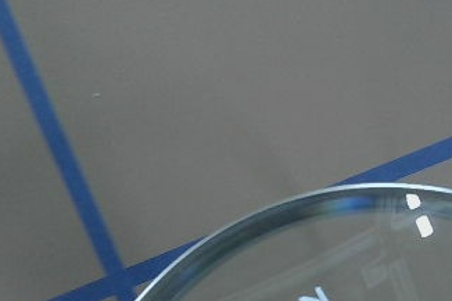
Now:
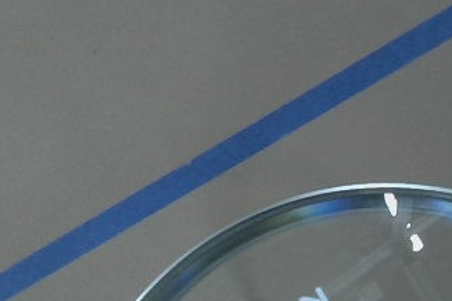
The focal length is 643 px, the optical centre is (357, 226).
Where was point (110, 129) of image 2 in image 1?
out of view
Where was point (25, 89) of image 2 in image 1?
out of view
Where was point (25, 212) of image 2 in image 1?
out of view
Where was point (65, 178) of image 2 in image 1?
out of view
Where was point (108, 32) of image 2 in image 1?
out of view
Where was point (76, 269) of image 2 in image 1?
out of view
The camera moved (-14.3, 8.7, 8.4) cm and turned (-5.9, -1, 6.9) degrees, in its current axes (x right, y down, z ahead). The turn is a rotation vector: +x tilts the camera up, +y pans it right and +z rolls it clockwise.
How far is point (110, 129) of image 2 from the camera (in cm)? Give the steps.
Same point in image 1: out of view, so can't triangulate
Depth: about 24.4 cm
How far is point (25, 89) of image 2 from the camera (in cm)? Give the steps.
Same point in image 1: out of view, so can't triangulate
Depth: about 24.1 cm
